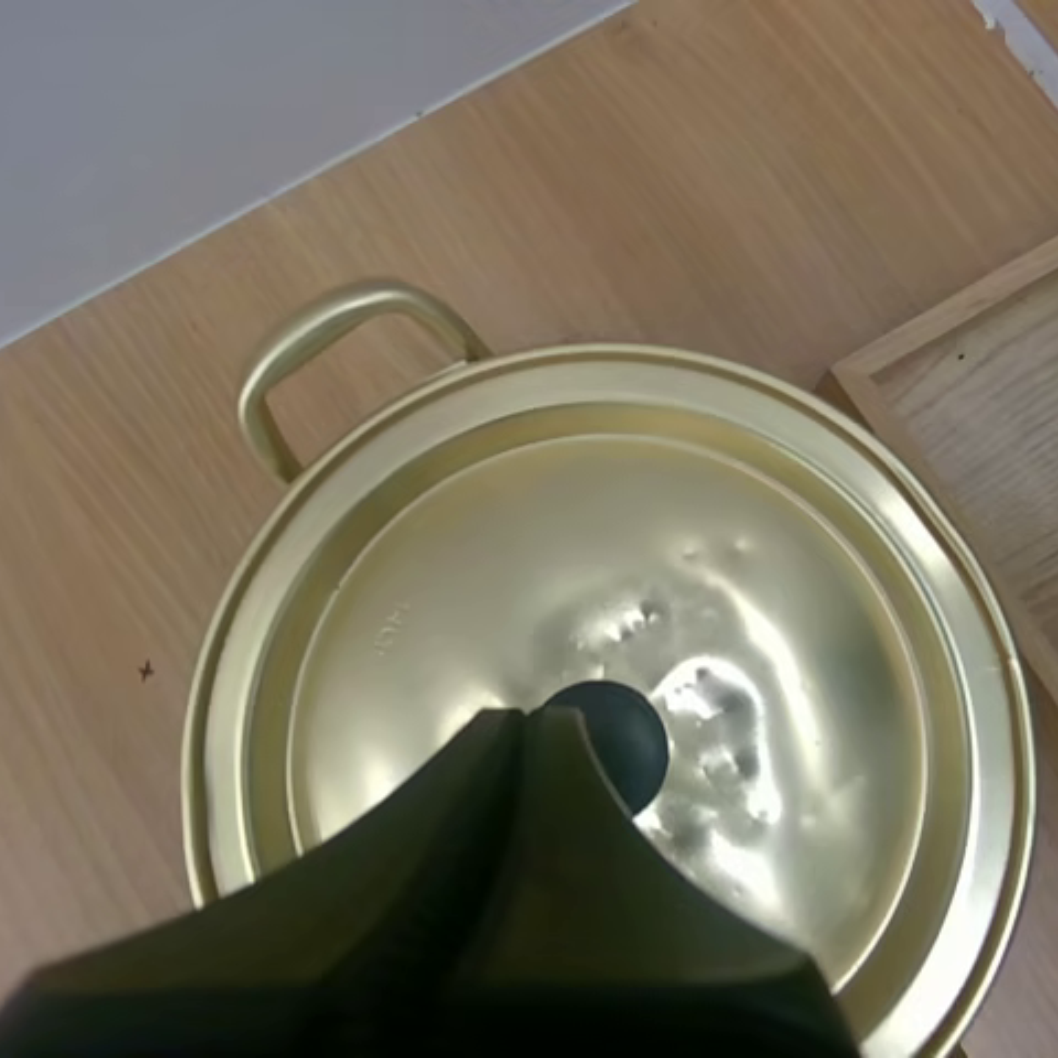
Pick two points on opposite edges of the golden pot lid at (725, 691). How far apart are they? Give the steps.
True span: about 16.7 cm
Endpoints: (234, 578), (1030, 762)
Span in the image = sqrt((1030 - 234)^2 + (762 - 578)^2) = 817 px
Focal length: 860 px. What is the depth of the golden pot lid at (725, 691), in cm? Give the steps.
Depth = focal length * true span / span in the image = 860 * 16.7 / 817 = 17.6 cm
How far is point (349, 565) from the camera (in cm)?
18.5
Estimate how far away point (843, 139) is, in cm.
27.9
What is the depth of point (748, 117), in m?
0.282
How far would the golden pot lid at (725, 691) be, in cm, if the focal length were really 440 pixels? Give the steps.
Depth = focal length * true span / span in the image = 440 * 16.7 / 817 = 9.0 cm
